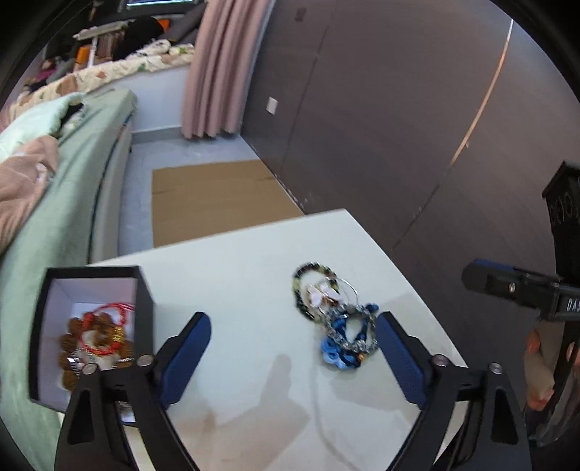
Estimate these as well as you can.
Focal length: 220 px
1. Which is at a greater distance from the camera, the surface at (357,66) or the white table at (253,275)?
the surface at (357,66)
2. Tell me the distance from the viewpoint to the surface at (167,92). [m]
1.025 m
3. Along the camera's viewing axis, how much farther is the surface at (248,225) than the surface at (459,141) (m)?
0.515 m
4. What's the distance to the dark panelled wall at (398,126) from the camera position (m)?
0.544 m
